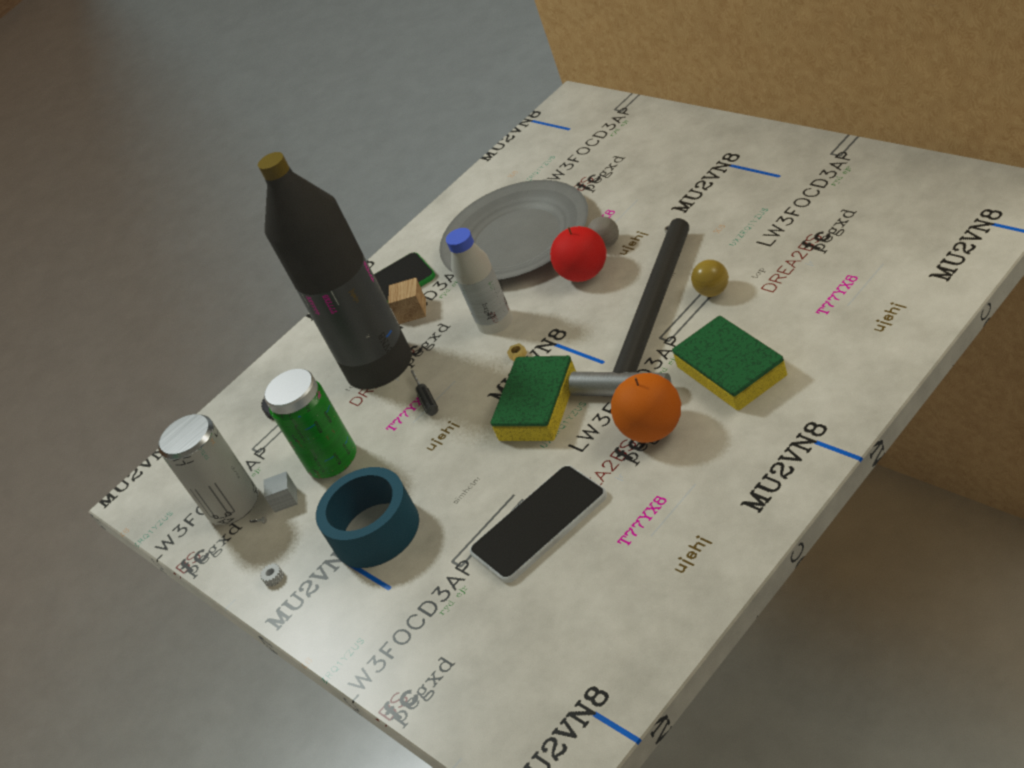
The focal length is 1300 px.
So how far away from us is the hammer at pixel (639, 321) in this picture?
Close to 4.8ft.
Find the depth of the jar at pixel (310, 423).
That's 4.7ft.
Distance of the sponge at pixel (533, 399) from the lens?
4.7ft.
